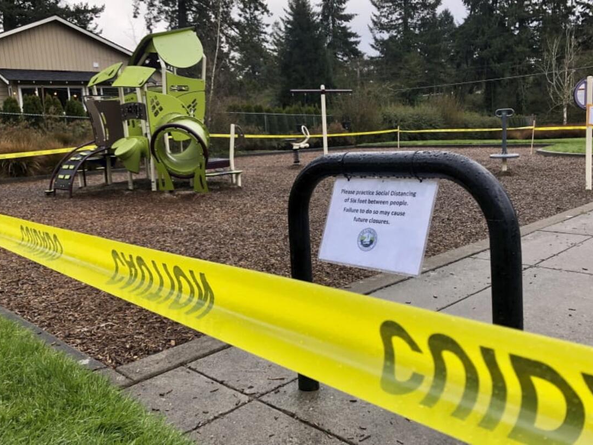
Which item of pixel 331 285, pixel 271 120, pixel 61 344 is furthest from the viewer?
pixel 271 120

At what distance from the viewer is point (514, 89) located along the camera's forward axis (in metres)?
49.6

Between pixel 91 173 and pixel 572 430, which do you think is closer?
pixel 572 430

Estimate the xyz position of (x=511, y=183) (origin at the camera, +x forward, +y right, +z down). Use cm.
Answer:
(1049, 419, -76)

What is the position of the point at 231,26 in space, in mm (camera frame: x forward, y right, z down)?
(37182, -4410, -13326)

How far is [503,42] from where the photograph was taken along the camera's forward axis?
50.9 metres

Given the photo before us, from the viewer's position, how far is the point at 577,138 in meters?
25.6

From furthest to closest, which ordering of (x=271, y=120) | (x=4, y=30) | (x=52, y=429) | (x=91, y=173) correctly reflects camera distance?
(x=4, y=30) > (x=271, y=120) > (x=91, y=173) > (x=52, y=429)

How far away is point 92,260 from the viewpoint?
326cm

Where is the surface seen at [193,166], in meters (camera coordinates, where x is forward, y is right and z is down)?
(10.26, -1.94, -1.05)

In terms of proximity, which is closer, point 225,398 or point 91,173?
point 225,398

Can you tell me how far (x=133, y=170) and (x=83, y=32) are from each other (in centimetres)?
2151

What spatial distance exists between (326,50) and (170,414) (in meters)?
51.0

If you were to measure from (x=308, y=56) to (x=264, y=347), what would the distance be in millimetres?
49631

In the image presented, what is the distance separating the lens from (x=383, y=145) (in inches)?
988

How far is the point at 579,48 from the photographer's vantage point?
44.8 m

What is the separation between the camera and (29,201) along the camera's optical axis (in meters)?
10.5

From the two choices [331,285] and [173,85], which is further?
[173,85]

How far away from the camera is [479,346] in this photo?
1.42m

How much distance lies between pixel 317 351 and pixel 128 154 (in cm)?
914

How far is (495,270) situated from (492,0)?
59753 millimetres

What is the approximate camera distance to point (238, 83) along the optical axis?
41.8 m

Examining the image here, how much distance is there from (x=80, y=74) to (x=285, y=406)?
2868cm
